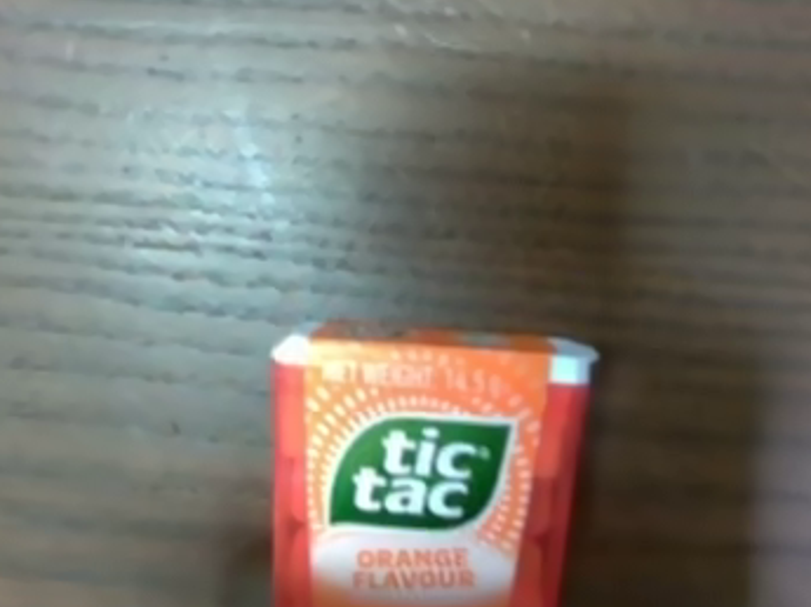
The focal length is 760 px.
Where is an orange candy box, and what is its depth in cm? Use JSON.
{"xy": [429, 417], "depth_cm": 8.9}
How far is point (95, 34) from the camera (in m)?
0.10
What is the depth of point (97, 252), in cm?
10.1
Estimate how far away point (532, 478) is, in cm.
9.1
